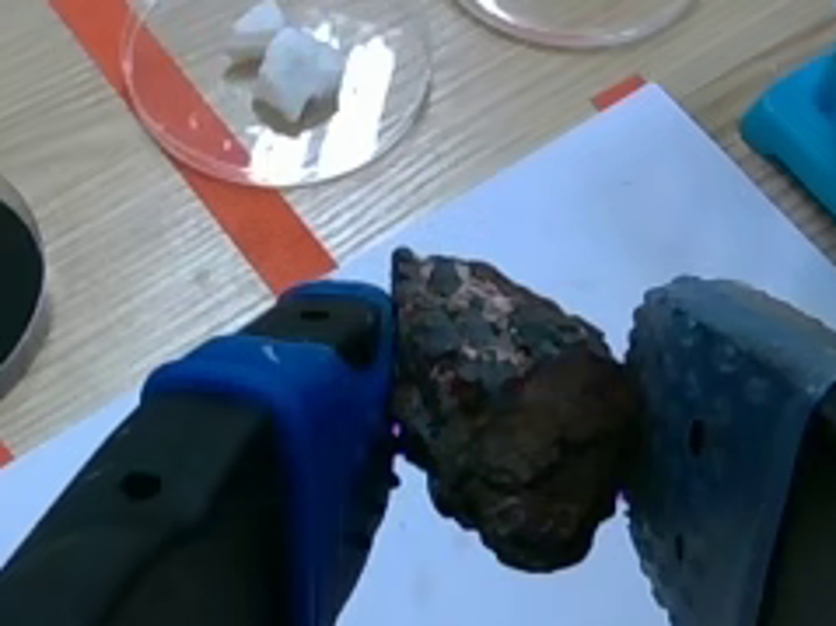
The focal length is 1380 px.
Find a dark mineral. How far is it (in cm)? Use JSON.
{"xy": [487, 389], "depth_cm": 13.6}
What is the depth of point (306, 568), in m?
0.120
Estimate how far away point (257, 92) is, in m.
0.407
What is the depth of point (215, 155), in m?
0.397
